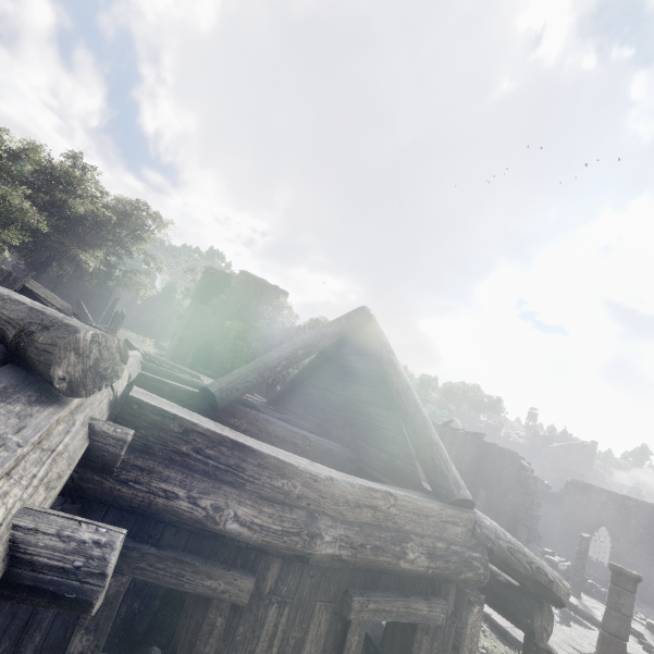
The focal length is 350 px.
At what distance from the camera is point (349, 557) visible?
354 centimetres

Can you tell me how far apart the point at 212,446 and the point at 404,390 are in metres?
3.87

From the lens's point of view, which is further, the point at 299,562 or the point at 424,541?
the point at 424,541

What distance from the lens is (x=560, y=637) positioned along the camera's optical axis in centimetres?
1226

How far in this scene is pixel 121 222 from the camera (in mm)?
18588

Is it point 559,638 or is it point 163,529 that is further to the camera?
point 559,638

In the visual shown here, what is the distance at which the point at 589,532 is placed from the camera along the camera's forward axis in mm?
29561

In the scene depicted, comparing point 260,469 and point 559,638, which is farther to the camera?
point 559,638

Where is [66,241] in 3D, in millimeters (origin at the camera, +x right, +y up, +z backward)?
(-11125, 3652, -15179)

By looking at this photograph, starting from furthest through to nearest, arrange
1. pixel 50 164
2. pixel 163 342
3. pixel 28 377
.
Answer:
pixel 163 342
pixel 50 164
pixel 28 377

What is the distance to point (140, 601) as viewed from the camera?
6.22m

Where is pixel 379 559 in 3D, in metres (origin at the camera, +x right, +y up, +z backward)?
(0.56, -2.48, -3.68)

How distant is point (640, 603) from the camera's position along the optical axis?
23.8 m

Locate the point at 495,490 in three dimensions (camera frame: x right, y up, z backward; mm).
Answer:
(13800, -13380, -28102)

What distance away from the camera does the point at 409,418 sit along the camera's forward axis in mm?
5674

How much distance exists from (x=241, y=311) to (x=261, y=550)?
943 inches

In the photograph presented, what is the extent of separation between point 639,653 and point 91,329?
71.6 ft

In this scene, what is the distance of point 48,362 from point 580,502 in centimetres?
4100

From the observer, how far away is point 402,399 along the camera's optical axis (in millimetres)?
6050

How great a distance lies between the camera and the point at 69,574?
1.38 m

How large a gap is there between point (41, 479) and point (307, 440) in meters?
4.79

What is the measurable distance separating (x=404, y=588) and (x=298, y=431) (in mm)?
2885

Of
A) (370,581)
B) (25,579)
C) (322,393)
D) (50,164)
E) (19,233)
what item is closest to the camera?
(25,579)
